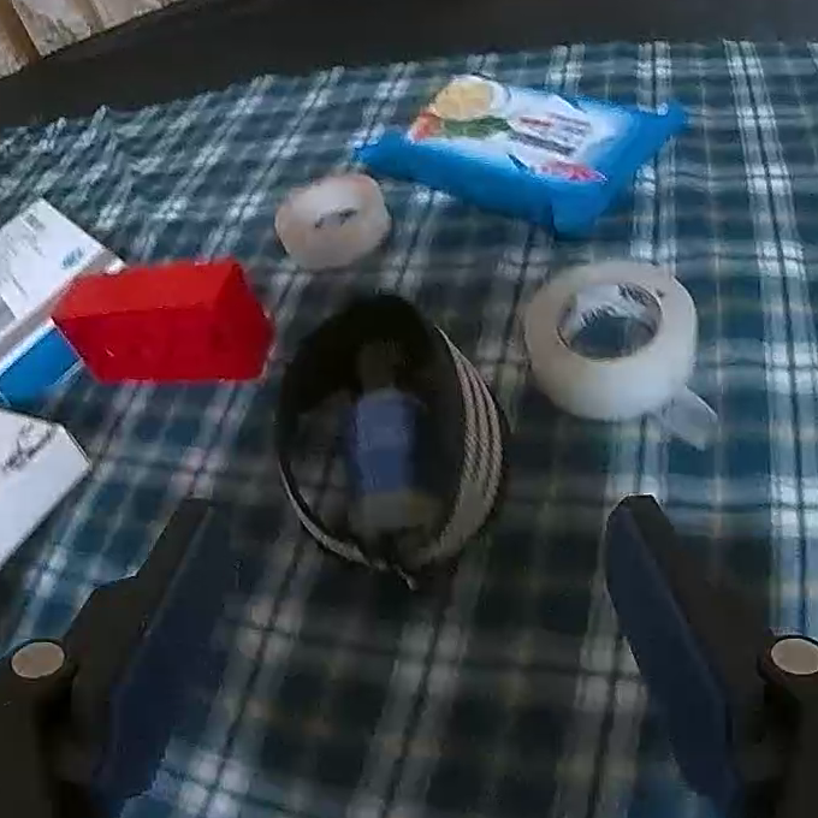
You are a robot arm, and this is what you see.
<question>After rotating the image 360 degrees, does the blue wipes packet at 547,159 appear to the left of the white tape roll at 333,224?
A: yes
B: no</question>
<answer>B: no</answer>
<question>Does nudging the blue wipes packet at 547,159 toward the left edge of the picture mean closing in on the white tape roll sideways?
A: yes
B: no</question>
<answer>A: yes</answer>
